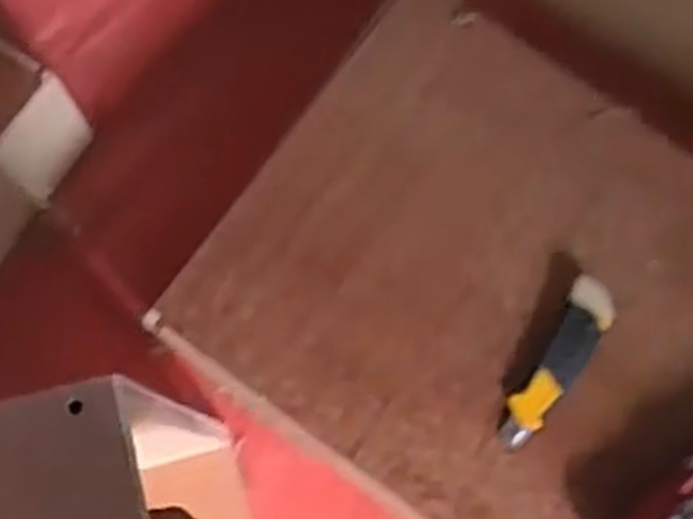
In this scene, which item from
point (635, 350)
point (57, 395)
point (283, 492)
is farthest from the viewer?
point (283, 492)

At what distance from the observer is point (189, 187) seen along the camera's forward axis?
1143mm

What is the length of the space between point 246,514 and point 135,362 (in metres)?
0.19

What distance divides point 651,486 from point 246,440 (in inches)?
15.86

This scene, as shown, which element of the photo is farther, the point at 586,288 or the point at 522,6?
the point at 522,6

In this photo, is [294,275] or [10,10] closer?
[294,275]

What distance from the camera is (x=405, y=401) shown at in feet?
3.06

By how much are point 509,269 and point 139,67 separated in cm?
47.7

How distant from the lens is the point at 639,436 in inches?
35.93

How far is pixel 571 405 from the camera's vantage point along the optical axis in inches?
35.93

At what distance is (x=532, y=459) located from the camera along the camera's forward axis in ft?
3.01

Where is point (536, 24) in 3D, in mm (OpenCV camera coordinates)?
(202, -250, 1160)

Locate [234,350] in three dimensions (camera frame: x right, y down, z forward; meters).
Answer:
(-0.095, 0.077, 0.928)

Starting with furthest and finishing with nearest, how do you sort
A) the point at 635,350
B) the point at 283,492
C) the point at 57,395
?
1. the point at 283,492
2. the point at 635,350
3. the point at 57,395

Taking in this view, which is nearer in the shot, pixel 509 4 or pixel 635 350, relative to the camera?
pixel 635 350

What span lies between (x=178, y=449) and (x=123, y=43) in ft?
1.43

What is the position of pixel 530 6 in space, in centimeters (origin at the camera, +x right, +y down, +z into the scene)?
(19.3, -26.6, 114.6)

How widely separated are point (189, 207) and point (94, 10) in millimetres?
250

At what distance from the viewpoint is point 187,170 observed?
1.15 meters

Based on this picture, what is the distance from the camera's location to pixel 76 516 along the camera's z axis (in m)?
0.48

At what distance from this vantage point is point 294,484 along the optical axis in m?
1.09

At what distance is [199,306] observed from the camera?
93.7 centimetres

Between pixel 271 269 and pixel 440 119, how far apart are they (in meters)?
0.20
